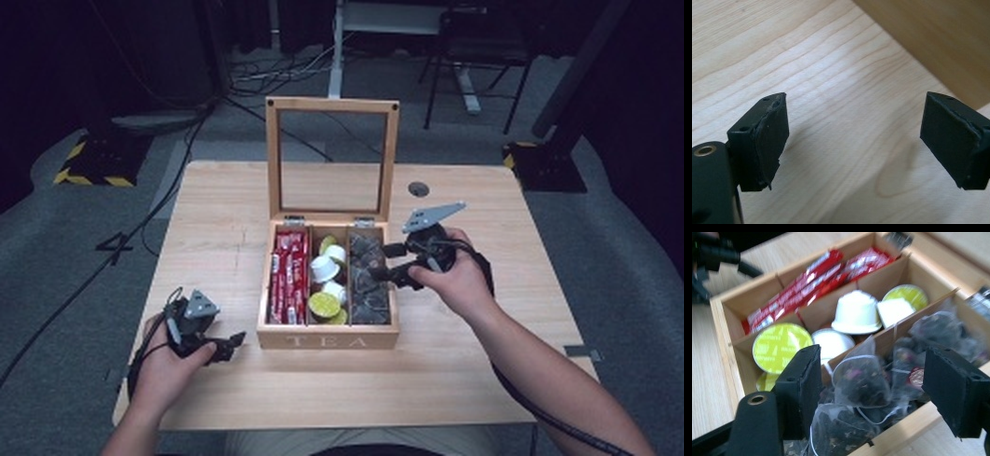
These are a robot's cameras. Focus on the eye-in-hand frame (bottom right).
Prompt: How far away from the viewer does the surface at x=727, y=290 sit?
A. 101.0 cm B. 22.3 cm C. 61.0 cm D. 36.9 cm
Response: D

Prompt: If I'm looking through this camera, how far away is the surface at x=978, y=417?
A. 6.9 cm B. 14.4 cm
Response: A

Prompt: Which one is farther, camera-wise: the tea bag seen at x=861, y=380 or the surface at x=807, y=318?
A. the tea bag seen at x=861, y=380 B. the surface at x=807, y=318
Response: B

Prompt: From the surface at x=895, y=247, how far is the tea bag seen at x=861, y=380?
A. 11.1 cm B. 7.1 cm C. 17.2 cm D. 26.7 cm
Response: C

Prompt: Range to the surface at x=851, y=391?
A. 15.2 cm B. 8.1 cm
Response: A

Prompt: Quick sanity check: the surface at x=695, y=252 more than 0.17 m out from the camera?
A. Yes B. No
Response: A

